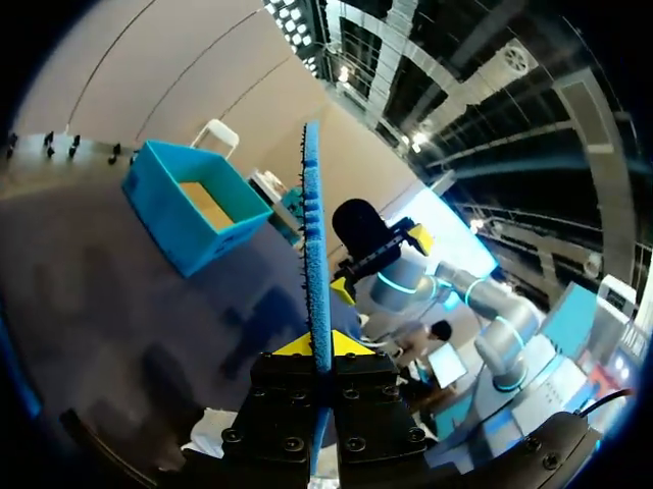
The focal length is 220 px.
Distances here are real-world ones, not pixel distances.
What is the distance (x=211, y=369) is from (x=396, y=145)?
7.582 m

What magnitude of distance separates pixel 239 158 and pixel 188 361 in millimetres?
2608

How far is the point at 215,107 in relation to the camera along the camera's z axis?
1642 mm

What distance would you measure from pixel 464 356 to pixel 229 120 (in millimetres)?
4255

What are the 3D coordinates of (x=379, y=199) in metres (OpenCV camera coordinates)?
(0.600, -0.558, 2.288)

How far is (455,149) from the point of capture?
4.783 m

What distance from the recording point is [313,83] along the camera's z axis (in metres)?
1.988

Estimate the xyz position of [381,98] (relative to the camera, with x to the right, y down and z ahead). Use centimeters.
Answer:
(171.1, -459.7, 521.2)

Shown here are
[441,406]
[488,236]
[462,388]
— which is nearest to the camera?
[441,406]

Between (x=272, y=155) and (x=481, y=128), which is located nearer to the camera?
(x=272, y=155)

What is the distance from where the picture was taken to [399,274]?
0.452 m

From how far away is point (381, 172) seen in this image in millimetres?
2239

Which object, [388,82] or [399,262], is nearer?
[399,262]

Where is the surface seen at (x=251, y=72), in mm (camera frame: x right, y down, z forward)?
(-734, -1777, 1528)

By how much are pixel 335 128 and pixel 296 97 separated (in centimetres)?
61.7

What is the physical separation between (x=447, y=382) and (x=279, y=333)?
2.393 metres

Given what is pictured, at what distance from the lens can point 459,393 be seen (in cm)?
183.2

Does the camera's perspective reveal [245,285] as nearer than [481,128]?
Yes

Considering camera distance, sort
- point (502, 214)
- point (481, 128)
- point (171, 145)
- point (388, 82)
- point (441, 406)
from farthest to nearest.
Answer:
1. point (502, 214)
2. point (388, 82)
3. point (481, 128)
4. point (441, 406)
5. point (171, 145)

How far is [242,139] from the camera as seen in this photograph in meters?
2.176

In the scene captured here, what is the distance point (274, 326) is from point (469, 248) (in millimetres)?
1823

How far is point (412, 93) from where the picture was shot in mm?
4268

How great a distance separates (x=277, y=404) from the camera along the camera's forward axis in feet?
0.202
